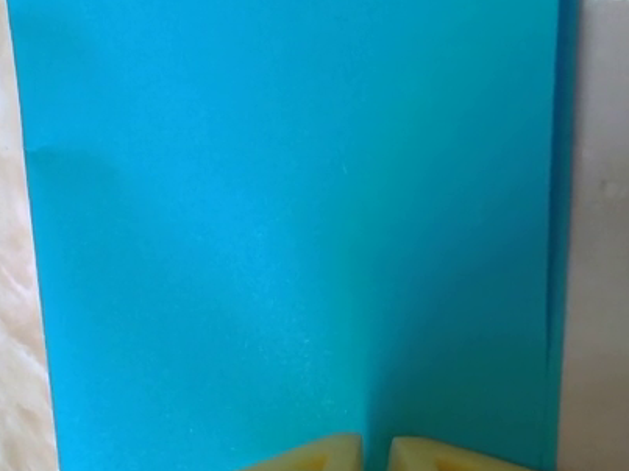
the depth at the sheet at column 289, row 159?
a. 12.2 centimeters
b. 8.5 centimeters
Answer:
b
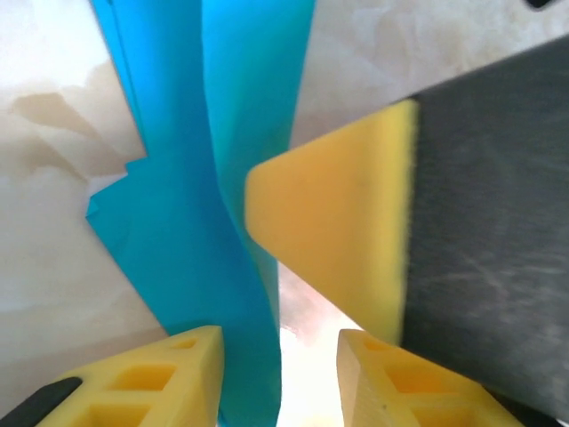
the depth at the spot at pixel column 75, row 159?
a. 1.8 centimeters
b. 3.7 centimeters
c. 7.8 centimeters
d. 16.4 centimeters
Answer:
c
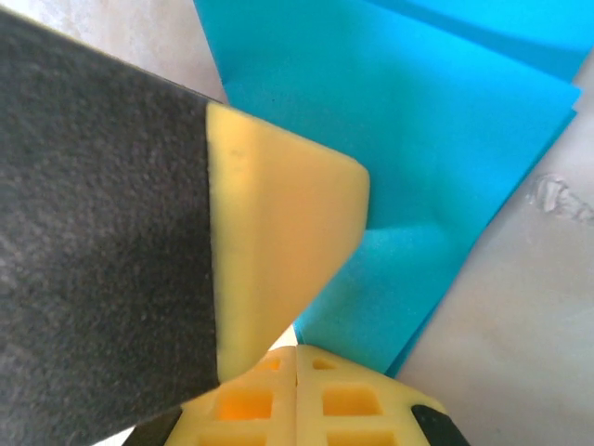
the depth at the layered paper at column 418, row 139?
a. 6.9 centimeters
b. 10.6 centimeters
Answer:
a
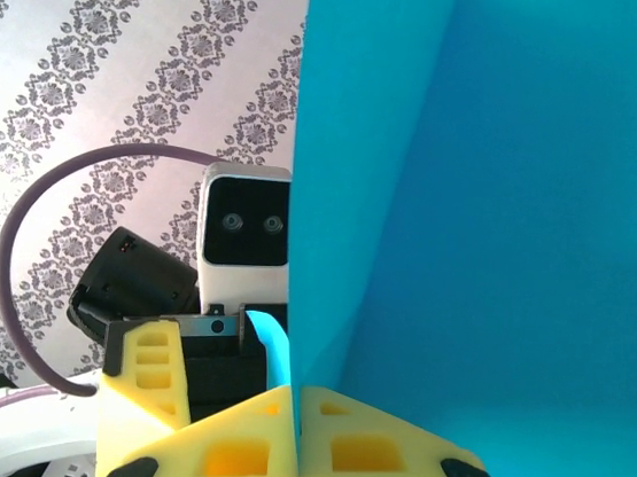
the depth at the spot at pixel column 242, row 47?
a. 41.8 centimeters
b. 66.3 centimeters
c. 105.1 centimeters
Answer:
b
